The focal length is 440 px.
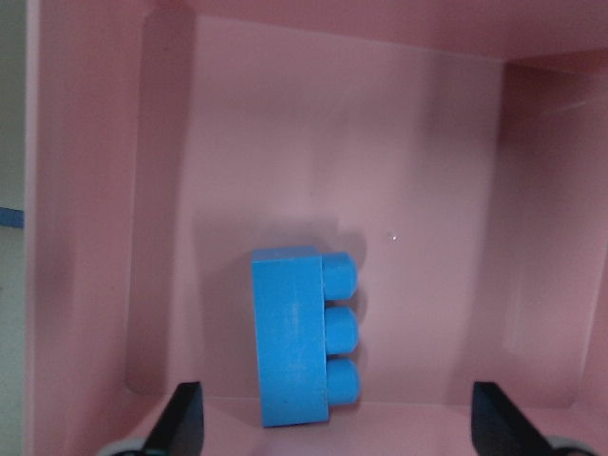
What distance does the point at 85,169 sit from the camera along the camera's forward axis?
0.601ft

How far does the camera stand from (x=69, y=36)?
0.525ft

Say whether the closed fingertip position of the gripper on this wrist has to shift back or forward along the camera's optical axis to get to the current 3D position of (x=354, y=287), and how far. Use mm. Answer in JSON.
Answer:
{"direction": "forward", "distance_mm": 85}

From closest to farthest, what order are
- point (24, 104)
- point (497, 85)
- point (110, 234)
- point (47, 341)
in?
point (47, 341) → point (110, 234) → point (24, 104) → point (497, 85)

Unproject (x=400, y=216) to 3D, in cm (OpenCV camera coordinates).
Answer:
(5.7, -0.8, 26.8)

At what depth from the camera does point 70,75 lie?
0.16 metres

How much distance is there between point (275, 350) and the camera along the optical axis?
0.771ft

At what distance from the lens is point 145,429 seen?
23.5 cm

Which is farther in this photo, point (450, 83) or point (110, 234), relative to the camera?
point (450, 83)

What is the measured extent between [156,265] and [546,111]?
0.25 metres

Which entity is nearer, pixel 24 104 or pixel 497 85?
pixel 24 104

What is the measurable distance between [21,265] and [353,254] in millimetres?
191

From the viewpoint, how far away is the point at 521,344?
0.29m

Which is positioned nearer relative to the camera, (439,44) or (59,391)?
(59,391)

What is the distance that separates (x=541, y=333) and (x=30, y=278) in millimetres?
291

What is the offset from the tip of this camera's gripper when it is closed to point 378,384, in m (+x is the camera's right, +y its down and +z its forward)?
(0.034, 0.041, 0.121)

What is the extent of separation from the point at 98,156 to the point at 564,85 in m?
0.27

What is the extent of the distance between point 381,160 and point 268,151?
0.221 feet

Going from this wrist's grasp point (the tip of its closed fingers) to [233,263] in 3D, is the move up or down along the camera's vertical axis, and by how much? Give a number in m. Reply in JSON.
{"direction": "up", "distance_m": 0.037}

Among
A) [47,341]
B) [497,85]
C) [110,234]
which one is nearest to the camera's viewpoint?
[47,341]

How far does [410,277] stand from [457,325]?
1.78 inches

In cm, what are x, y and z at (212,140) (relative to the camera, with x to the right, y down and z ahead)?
(-5.3, -5.1, 25.0)

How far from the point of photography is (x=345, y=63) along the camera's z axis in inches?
9.96

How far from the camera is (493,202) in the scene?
274mm

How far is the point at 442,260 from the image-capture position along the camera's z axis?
27.5cm

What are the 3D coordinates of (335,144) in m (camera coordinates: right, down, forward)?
(0.017, -0.050, 0.258)

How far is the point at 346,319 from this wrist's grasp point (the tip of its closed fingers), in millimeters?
87
